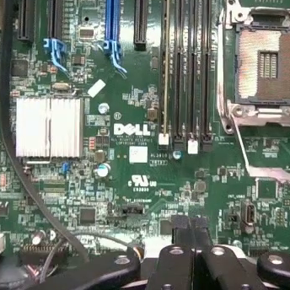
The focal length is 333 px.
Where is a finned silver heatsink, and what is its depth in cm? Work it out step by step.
Position in the image: (51, 127)
Endpoints: (17, 127), (82, 127)
Span in the image = 82 - 17 = 65 px
Actual span ~ 4.5 cm
Distance = focal length * actual span / span in the image = 333 * 4.5 / 65 = 23.1 cm
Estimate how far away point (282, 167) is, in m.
0.250
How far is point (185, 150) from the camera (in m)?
0.245
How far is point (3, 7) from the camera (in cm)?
22.3
